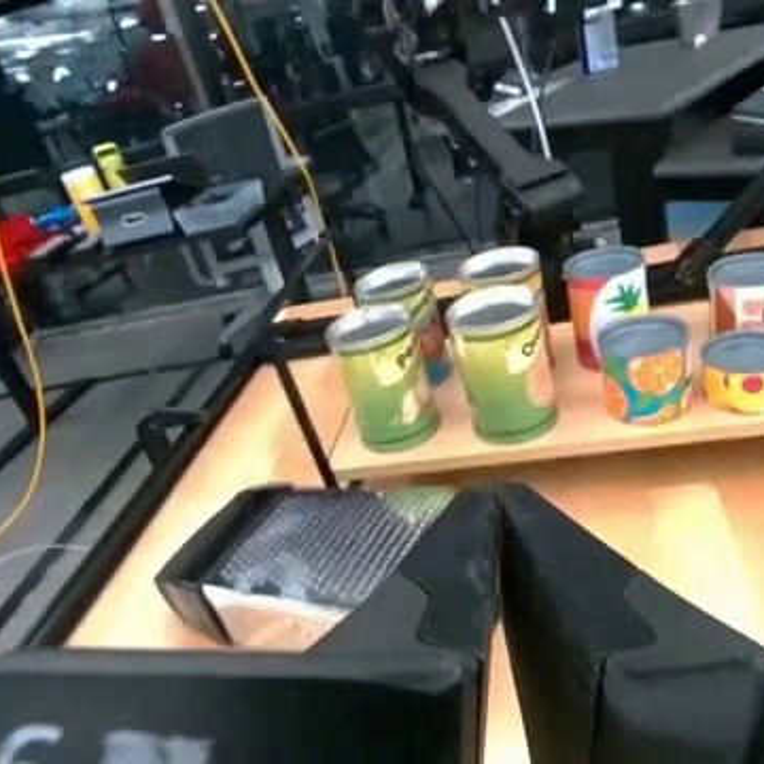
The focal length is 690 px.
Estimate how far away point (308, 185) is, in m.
2.842
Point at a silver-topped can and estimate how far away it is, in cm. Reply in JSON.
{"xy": [393, 283], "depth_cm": 60.1}
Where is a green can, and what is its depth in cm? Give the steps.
Position in the image: (370, 336)
Endpoints: (362, 308), (408, 447)
Size in pixels = √((408 - 362)² + (447 - 308)²) = 146 px
Actual size ≈ 11.2 cm
Distance from the camera = focal length · actual size / size in pixels = 690 · 11.2 / 146 = 52.9 cm
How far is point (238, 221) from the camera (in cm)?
216.0
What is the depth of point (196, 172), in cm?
232.3
